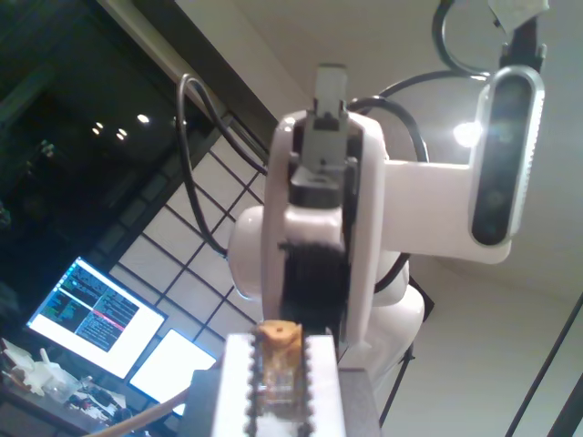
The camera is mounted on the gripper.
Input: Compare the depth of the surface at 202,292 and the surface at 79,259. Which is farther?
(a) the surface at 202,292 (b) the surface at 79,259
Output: a
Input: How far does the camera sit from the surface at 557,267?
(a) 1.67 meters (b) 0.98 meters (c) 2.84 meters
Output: c
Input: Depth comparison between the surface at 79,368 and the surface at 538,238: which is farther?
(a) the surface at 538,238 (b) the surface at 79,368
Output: a
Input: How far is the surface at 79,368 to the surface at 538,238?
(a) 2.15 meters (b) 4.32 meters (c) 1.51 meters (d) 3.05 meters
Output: a
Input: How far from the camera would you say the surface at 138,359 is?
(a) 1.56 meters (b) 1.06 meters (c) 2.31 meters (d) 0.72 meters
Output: c
